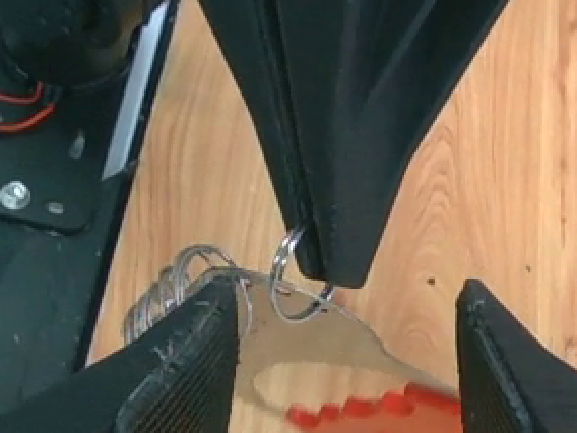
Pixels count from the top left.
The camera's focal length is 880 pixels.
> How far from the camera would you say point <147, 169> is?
It's roughly 18.3 inches from the lens.
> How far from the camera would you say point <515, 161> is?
It's roughly 20.7 inches from the lens.
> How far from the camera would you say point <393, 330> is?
It's roughly 18.3 inches from the lens.
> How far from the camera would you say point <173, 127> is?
It's roughly 18.7 inches from the lens.
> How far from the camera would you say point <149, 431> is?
It's roughly 3.8 inches from the lens.
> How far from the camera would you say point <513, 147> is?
It's roughly 20.8 inches from the lens.
